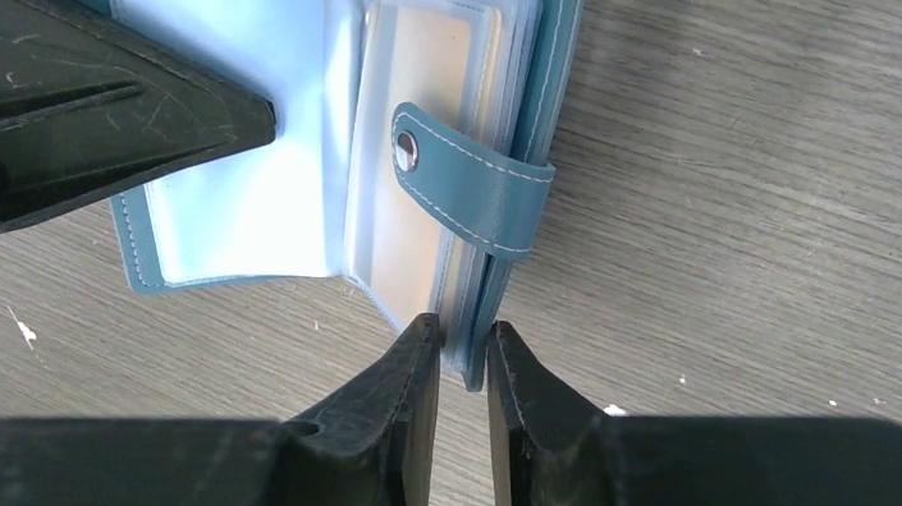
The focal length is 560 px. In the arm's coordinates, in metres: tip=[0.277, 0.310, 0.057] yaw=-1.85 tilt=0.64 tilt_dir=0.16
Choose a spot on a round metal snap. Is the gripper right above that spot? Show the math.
Round metal snap: pixel (407, 153)
Spot straight below the gripper: (461, 329)
Error right in the image ~ -0.011 m
Error up in the image ~ 0.047 m
Image right, in the arm's axes = (cos(yaw), sin(yaw)) = (cos(-1.85), sin(-1.85)) = (-0.276, -0.961)
Image up, in the arm's axes = (-sin(yaw), cos(yaw)) = (0.961, -0.276)
Move = error right * image right + error up * image up = -0.011 * (-0.276, -0.961) + 0.047 * (0.961, -0.276) = (0.048, -0.002) m
New position = tip + move = (0.277, 0.310) + (0.048, -0.002) = (0.325, 0.308) m
Length of the move = sqrt(0.048**2 + (-0.002)**2) = 0.048 m
Lined up (within 0.02 m)? 0.048 >= 0.02, so no
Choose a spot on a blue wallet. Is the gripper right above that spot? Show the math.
Blue wallet: pixel (403, 58)
Spot straight below the gripper: (461, 329)
Error right in the image ~ -0.020 m
Error up in the image ~ 0.069 m
Image right, in the arm's axes = (cos(yaw), sin(yaw)) = (cos(-1.85), sin(-1.85)) = (-0.276, -0.961)
Image up, in the arm's axes = (-sin(yaw), cos(yaw)) = (0.961, -0.276)
Move = error right * image right + error up * image up = -0.020 * (-0.276, -0.961) + 0.069 * (0.961, -0.276) = (0.072, 0.000) m
New position = tip + move = (0.277, 0.310) + (0.072, 0.000) = (0.349, 0.310) m
Length of the move = sqrt(0.072**2 + 0.000**2) = 0.072 m
Lined up (within 0.02 m)? 0.072 >= 0.02, so no
